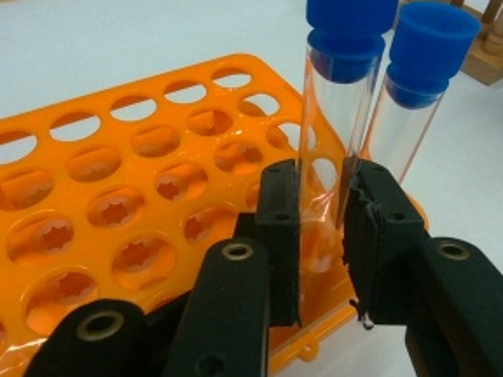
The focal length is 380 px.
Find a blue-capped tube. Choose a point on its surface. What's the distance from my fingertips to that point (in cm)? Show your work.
Where the fingertips would meet: at (318, 205), depth ≈ 11.4 cm
Blue-capped tube: at (437, 32), depth ≈ 7.4 cm
Ahead = object depth - fingertip depth = 7.4 - 11.4 = -4.0 cm
Right of the fingertips ≈ 2.0 cm
Down from the fingertips ≈ -3.7 cm
Straight-line distance = sqrt(ahead^2 + right^2 + down^2) = sqrt((-4.0)^2 + 2.0^2 + (-3.7)^2) = 5.8 cm
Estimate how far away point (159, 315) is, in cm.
6.8
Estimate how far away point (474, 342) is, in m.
0.05
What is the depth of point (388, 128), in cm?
8.8
